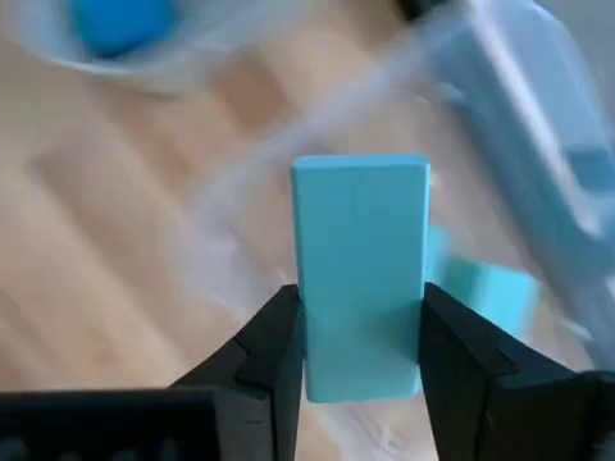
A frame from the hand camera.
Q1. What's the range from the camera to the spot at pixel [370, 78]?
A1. The depth is 20.4 cm.

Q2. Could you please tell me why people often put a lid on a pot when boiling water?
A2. A lid traps heat and steam, so the water boils faster.

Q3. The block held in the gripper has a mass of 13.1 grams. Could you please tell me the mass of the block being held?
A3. The held block has a mass of 13.1 grams.

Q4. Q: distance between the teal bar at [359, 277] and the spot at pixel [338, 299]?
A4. Just about 0.7 cm.

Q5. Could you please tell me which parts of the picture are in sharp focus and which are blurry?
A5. Sharp foreground, blurry background

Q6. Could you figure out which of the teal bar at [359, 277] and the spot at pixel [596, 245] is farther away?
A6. That's the spot at pixel [596, 245].

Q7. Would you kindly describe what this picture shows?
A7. A black two-fingered gripper holds a teal rectangular block above a blurry wooden surface with plastic containers and other items on it.

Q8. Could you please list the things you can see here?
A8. Gripper fingers, teal blocks, plastic containers, blue object, wooden surface

